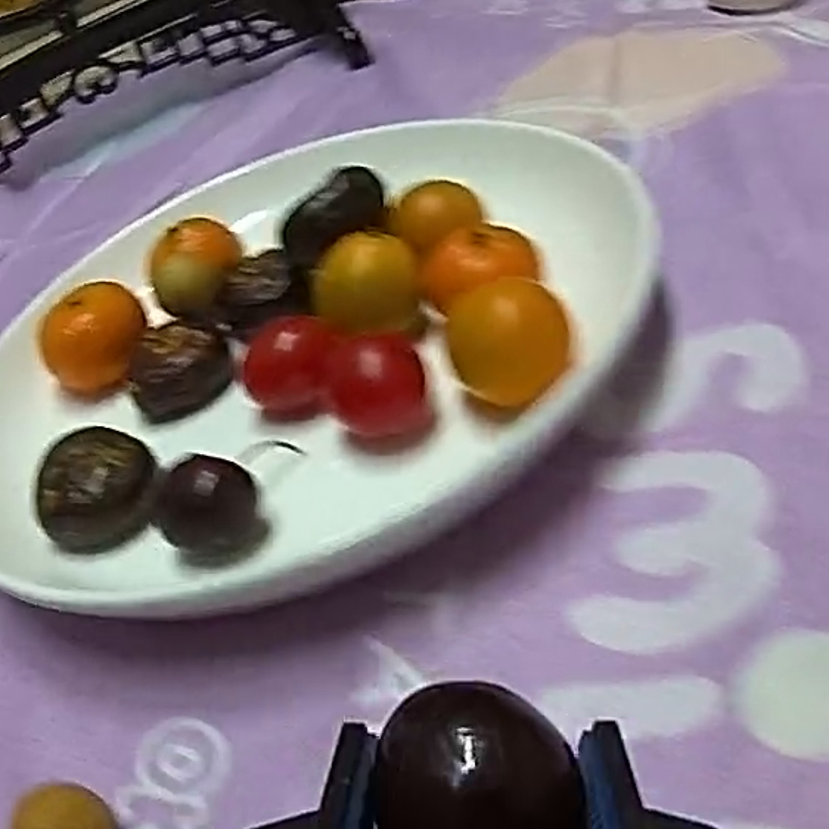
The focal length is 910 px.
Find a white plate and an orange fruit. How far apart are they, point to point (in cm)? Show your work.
White plate: at (345, 487), depth ~ 25.3 cm
Orange fruit: at (509, 328), depth ~ 23.3 cm
Offset across the image ~ 6.1 cm
Depth offset = 25.3 - 23.3 = 2.0 cm
Total distance = sqrt(offset across the image**2 + depth offset**2) = sqrt(6.1**2 + 2.0**2) = 6.4 cm
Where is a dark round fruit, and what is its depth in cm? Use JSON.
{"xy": [477, 786], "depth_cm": 10.6}
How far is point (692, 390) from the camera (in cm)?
25.1
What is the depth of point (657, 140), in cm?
36.4
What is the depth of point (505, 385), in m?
0.238
